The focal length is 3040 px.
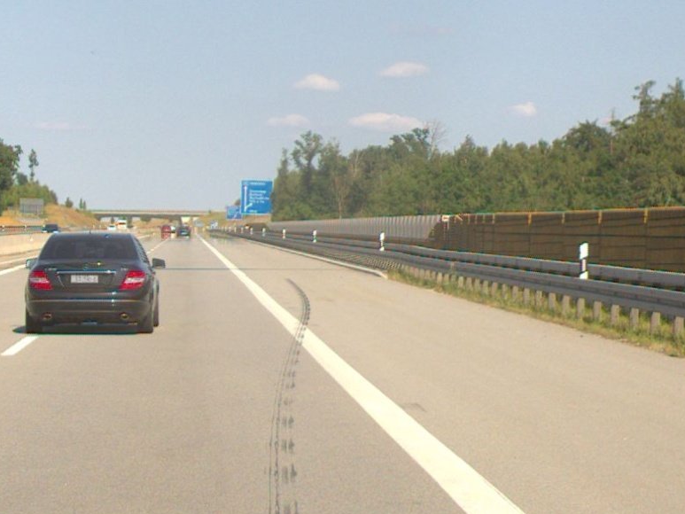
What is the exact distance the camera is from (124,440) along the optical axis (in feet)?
69.3

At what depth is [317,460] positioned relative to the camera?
1936 centimetres

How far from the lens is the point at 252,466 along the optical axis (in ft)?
62.1

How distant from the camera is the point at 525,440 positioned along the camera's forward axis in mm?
21502

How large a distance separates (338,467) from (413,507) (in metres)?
2.52

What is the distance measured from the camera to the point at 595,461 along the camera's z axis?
64.2ft

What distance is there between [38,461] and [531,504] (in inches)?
153

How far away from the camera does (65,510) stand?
53.1 feet

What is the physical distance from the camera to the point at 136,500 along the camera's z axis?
16.6 metres

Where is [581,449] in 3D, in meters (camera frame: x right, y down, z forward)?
(1.62, 1.30, 20.64)

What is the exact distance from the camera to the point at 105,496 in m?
16.8

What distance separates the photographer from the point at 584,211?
216 feet

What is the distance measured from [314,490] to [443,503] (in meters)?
1.08

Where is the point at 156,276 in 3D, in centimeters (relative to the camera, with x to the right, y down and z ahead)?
(-241, 25, 3923)

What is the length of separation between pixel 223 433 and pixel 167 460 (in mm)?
2733

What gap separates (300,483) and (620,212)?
4287 centimetres

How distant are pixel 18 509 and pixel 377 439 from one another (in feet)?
18.9

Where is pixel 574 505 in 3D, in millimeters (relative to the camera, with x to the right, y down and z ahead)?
(1264, 1342, 16559)
